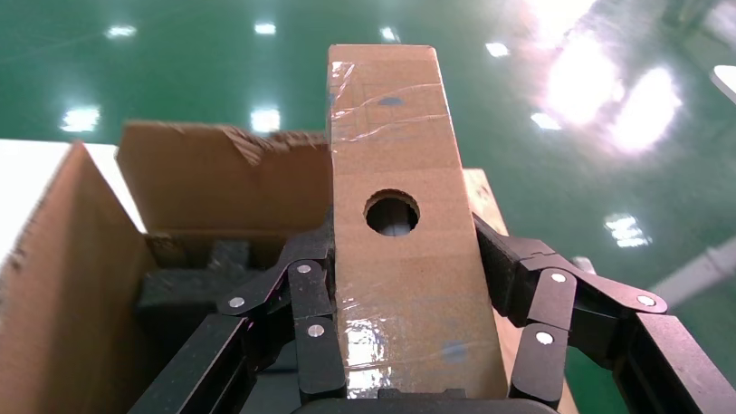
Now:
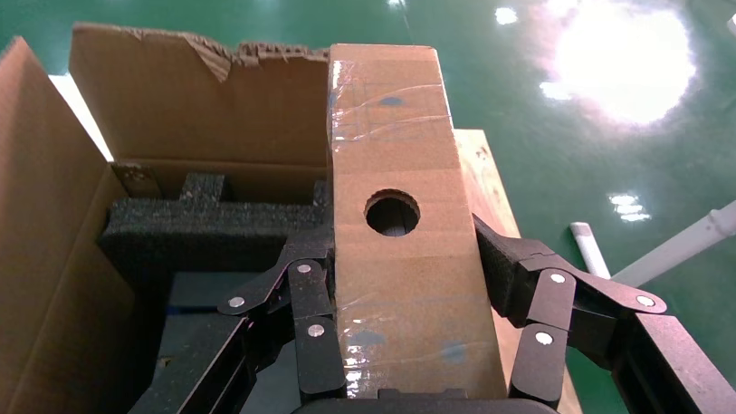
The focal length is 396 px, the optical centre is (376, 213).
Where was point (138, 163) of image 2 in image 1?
[168, 233]
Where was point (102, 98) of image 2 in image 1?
[142, 180]
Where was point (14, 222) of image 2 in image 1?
[68, 309]
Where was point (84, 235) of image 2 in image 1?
[121, 308]
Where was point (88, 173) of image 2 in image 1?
[125, 248]
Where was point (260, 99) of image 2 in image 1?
[286, 177]
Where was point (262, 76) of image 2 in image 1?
[291, 159]
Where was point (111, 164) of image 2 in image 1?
[144, 236]
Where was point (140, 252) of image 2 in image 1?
[171, 320]
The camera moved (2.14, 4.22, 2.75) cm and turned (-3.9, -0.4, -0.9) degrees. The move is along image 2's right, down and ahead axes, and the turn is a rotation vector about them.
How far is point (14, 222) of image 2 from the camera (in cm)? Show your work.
In image 1: (68, 309)
Lens distortion: small
With the camera's turn undone = (68, 309) rotated by (3.9, 0.4, 0.9) degrees = (75, 276)
Parallax in x = 75 - 14 = 61 px
Pixels from centre = 75 - 376 = -301 px
Depth = (focal length * move right - pixels from centre * move ahead) / parallax = (396 * 2.14 - (-301) * 2.75) / 61 = (847.44 - (-827.75)) / 61 = 1675.19 / 61 = 27.5 cm
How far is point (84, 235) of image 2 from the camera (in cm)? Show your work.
In image 1: (121, 308)
Lens distortion: small
With the camera's turn undone = (121, 308) rotated by (3.9, 0.4, 0.9) degrees = (127, 276)
Parallax in x = 127 - 84 = 43 px
Pixels from centre = 127 - 376 = -249 px
Depth = (focal length * move right - pixels from centre * move ahead) / parallax = (396 * 2.14 - (-249) * 2.75) / 43 = (847.44 - (-684.75)) / 43 = 1532.19 / 43 = 35.6 cm
